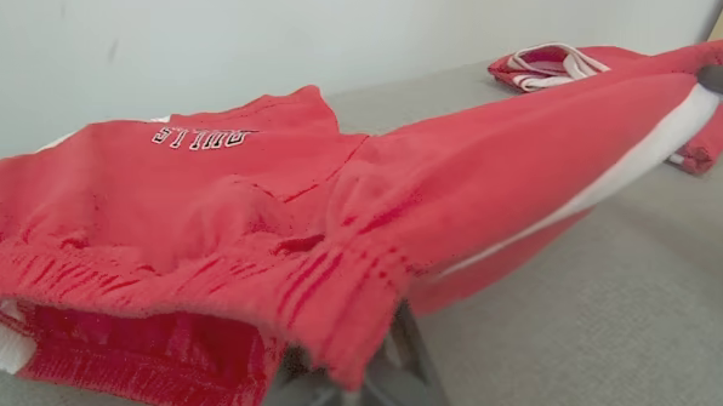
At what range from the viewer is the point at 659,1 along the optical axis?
3.545 feet

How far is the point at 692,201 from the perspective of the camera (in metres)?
0.460

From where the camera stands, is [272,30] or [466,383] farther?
[272,30]

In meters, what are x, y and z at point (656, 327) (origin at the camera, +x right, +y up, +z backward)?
(0.162, -0.068, -0.319)

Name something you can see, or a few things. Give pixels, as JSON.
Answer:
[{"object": "garment", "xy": [249, 228]}]

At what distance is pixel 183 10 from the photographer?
20.42 inches

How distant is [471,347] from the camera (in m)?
0.269

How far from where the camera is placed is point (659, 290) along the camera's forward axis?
34.9cm

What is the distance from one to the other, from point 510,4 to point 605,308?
0.591 m

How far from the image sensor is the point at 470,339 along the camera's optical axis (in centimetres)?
27.3

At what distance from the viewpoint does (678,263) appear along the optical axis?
38.0 cm

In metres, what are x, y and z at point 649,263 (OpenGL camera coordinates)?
(0.182, -0.038, -0.371)

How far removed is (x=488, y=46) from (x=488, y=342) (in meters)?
0.628

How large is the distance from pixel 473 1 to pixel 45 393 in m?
0.697

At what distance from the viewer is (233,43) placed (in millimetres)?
566

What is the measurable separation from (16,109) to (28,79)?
2.6 cm
